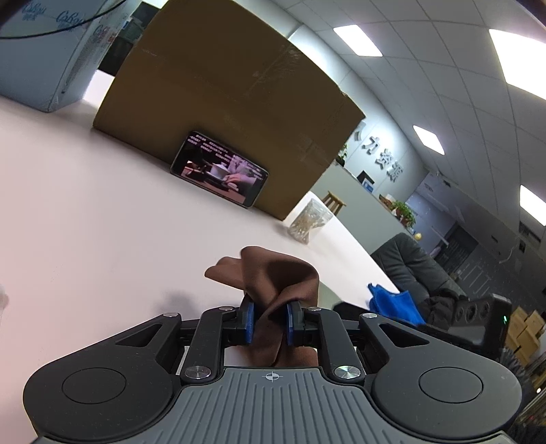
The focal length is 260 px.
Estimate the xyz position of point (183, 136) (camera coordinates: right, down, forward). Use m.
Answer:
(-0.128, -0.142, 0.324)

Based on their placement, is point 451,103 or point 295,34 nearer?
point 451,103

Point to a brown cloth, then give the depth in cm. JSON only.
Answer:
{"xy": [276, 280], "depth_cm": 13.4}

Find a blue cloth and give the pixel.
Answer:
(396, 304)

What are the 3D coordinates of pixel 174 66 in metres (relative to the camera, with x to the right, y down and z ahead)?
(-0.129, -0.221, 0.259)

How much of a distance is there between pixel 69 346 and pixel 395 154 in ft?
19.487

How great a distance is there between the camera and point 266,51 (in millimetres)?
286

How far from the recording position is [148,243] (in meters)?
0.211

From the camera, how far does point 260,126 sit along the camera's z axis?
35.2 cm

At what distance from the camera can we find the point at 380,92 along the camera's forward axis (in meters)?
3.851

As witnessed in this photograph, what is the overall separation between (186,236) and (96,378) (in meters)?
0.221

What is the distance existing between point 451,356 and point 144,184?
32.8 centimetres

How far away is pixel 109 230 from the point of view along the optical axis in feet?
0.613

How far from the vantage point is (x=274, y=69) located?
1.005 ft

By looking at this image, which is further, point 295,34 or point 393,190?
point 393,190

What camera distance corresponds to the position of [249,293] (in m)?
0.127

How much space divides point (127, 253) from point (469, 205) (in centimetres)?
615.9

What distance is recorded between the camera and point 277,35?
0.906 feet

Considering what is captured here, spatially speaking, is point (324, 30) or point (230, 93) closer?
point (230, 93)
